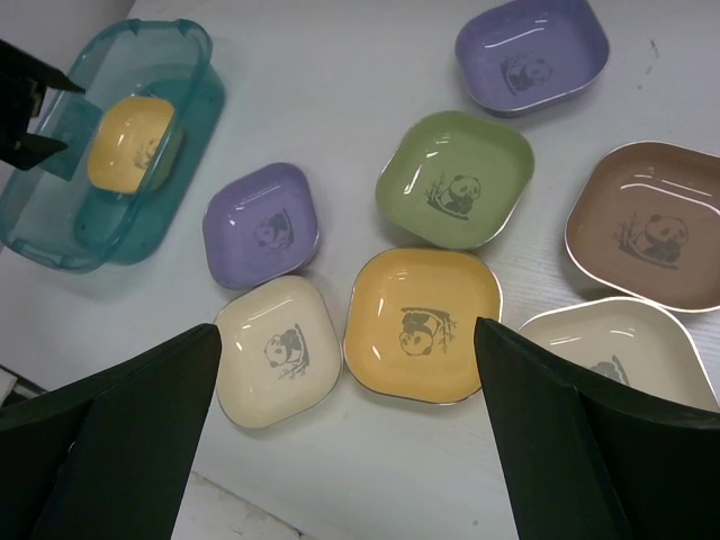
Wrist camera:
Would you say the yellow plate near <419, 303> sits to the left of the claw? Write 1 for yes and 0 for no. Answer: 0
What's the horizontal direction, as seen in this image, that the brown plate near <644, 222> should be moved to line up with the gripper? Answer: left
